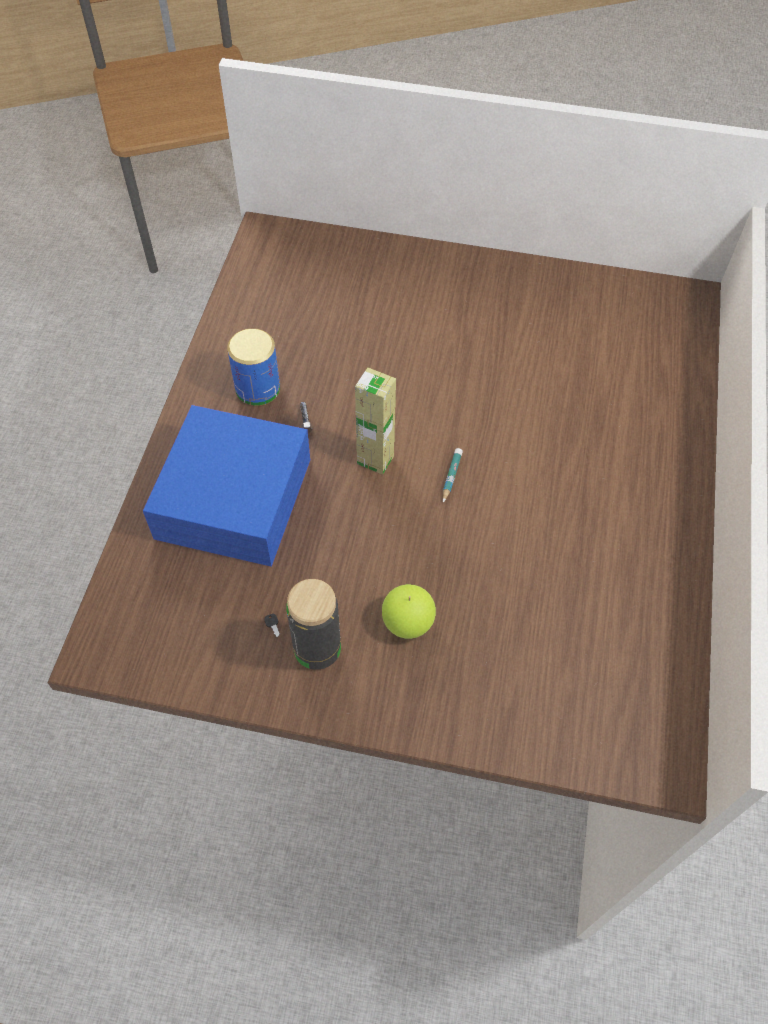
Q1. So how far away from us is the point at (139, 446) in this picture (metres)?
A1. 2.7 meters

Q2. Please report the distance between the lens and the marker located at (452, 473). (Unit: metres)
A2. 1.5 meters

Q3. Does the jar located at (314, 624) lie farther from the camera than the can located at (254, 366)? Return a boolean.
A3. False

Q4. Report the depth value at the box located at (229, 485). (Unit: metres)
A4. 1.4 meters

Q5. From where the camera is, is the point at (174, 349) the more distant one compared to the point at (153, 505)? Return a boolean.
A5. True

